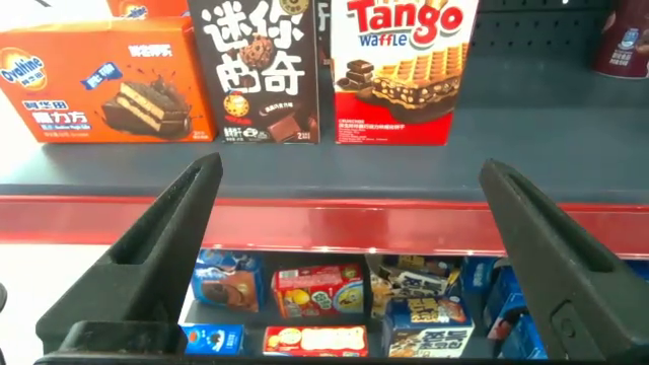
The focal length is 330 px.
[request] For the log: distance between the surface at (122,138) and the surface at (539,91)?
A) 44 cm
B) 25 cm
[reply] A) 44 cm
[request] For the log: distance between the surface at (285,50) and the surface at (206,176)?
A) 17 cm
B) 27 cm
[reply] A) 17 cm
[request] For the log: distance between the surface at (56,319) and the surface at (582,37)?
A) 58 cm
B) 139 cm
C) 90 cm
[reply] A) 58 cm
[request] The surface at (56,319) or the surface at (582,37), which one's closer?
A) the surface at (56,319)
B) the surface at (582,37)
[reply] A) the surface at (56,319)
[request] How far is the surface at (122,138) from where the picture was taken?
A) 18 cm
B) 31 cm
[reply] B) 31 cm
[request] Please compare the surface at (539,91) and the surface at (206,176) and say which is nearer to the camera.
A) the surface at (206,176)
B) the surface at (539,91)
[reply] A) the surface at (206,176)
[request] Let me know the depth of the surface at (285,50).
A) 25 cm
B) 40 cm
[reply] A) 25 cm
